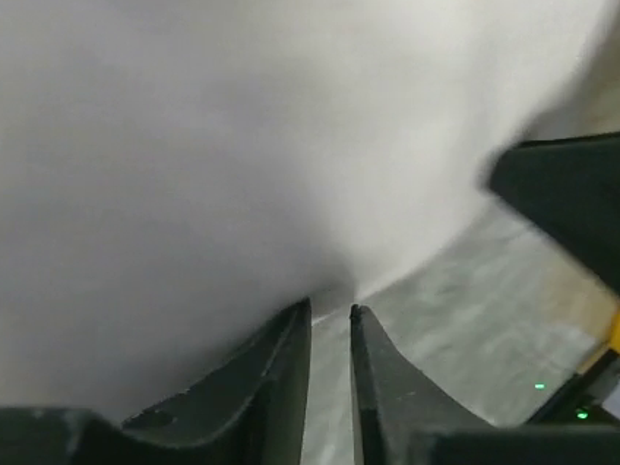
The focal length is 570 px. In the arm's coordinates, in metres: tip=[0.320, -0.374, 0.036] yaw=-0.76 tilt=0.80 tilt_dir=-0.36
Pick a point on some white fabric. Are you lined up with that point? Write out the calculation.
White fabric: pixel (180, 113)
Going straight down, the gripper lands at: (314, 305)
Offset right in the image ~ -0.032 m
Offset up in the image ~ 0.063 m
Image right, in the arm's axes = (cos(yaw), sin(yaw)) = (cos(-0.76), sin(-0.76)) = (0.725, -0.689)
Image up, in the arm's axes = (-sin(yaw), cos(yaw)) = (0.689, 0.725)
Move = offset right * image right + offset up * image up = -0.032 * (0.725, -0.689) + 0.063 * (0.689, 0.725) = (0.020, 0.068) m
Goal = tip + move = (0.320, -0.374) + (0.020, 0.068) = (0.340, -0.306) m
Distance to move = sqrt(0.020**2 + 0.068**2) = 0.071 m
Lined up (within 0.02 m)? 0.071 >= 0.02, so no
